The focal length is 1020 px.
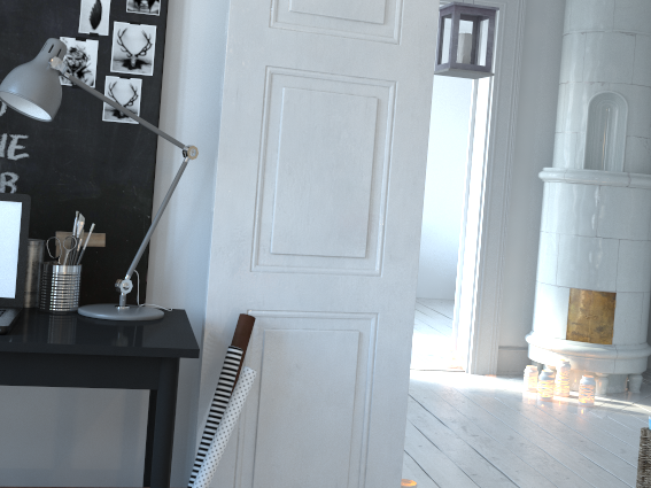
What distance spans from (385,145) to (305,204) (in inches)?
12.4

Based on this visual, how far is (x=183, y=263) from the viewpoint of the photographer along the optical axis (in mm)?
3128

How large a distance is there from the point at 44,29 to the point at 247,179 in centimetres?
73

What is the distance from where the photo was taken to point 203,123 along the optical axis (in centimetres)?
310

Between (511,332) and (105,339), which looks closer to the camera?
(105,339)

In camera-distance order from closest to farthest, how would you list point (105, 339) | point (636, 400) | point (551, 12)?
point (105, 339)
point (636, 400)
point (551, 12)

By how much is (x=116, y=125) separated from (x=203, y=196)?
34 cm

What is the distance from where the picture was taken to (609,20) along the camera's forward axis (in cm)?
598

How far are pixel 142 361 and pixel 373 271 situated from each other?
3.12 ft

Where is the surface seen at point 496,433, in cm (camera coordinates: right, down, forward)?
(83, 92, 497)

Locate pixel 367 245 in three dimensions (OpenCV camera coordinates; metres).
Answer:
(0.13, 0.00, 3.13)

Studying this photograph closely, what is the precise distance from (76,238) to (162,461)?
0.73 meters

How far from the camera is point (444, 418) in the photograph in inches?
205

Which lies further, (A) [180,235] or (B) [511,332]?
(B) [511,332]

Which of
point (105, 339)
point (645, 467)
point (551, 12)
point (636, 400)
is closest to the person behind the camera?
point (105, 339)

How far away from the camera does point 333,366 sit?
312 centimetres

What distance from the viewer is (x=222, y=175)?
2.95 metres

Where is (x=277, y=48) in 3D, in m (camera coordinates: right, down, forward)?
(-0.14, -0.57, 2.97)

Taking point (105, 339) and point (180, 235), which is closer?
point (105, 339)

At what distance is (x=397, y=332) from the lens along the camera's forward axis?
3185mm

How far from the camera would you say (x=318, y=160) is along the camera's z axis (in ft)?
10.0

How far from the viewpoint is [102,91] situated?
9.80 ft

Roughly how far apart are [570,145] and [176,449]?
376 cm
